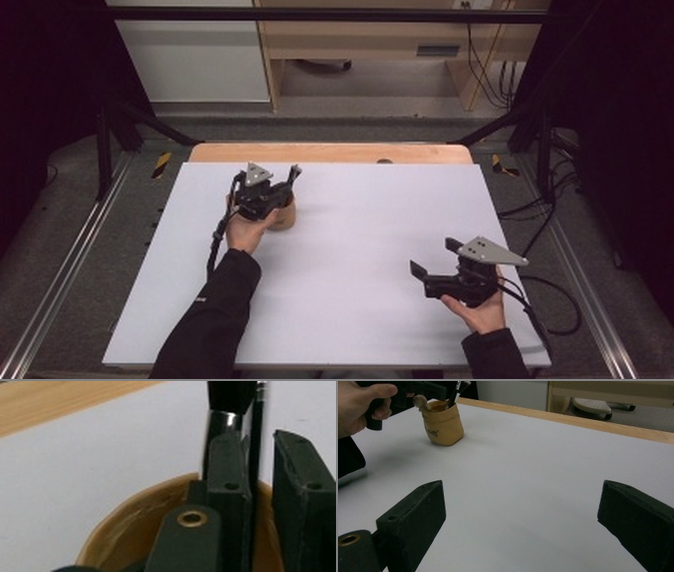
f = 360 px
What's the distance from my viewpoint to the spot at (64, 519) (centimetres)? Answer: 22.4 cm
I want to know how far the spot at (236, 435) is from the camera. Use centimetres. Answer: 9.6 cm
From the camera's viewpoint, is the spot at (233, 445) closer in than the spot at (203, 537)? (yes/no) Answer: no
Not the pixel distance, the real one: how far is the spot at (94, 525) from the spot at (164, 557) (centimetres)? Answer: 16.2 cm
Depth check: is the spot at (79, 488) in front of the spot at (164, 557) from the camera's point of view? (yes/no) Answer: no
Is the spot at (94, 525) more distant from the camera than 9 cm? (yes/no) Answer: yes
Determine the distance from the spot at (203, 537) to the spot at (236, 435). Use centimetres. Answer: 3.9 cm
